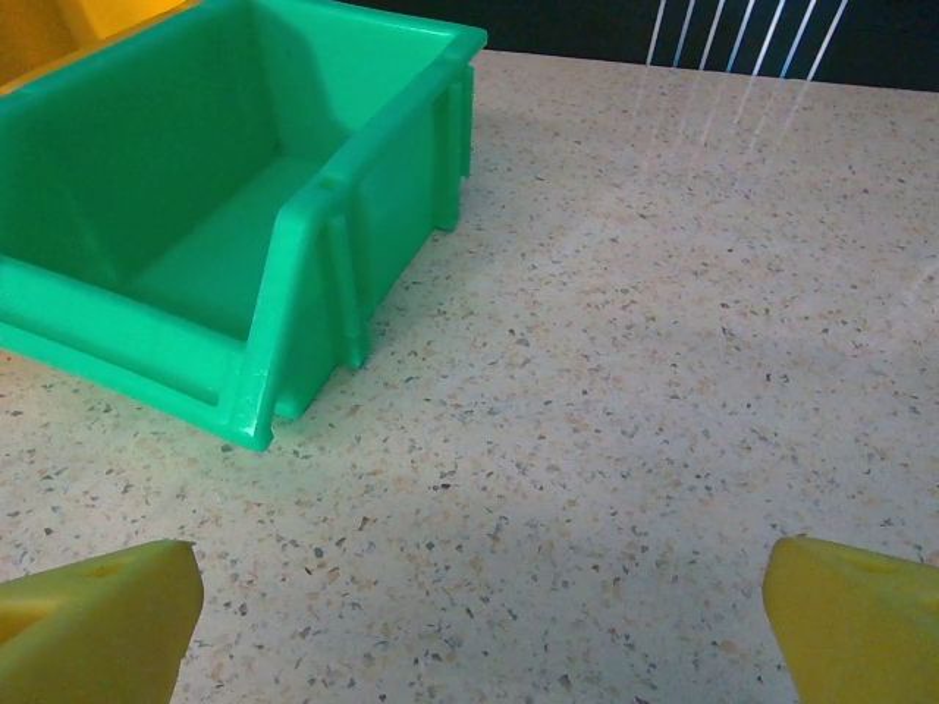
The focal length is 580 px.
Query: Estimate how far the green bin near [223, 184] sits to the left or right of the gripper tips. Report lengths in cm. Tell me briefly.
Result: Should be 11.9 cm to the left.
Query: What direction, left or right, puts the gripper in line with the yellow bin near [44, 33]? Tell me briefly.
Result: The yellow bin near [44, 33]? left.
Query: Vertical offset of the yellow bin near [44, 33] w.r.t. gripper axis, end-effector frame. Report lengths in cm. Tell me briefly.
Result: That's 9.2 cm up, gripper frame.
